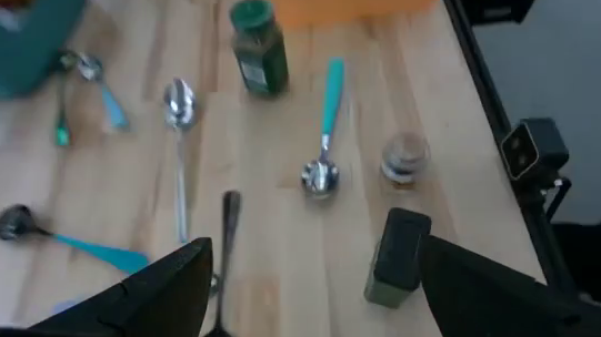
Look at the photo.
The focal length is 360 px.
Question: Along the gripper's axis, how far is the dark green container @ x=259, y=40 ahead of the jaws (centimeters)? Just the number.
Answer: 28.6

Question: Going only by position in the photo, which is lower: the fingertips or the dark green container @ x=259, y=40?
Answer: the fingertips

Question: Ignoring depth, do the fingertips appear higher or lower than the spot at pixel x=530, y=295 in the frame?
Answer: higher

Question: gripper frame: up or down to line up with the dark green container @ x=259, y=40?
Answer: up

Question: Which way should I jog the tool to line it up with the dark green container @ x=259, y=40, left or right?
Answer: left

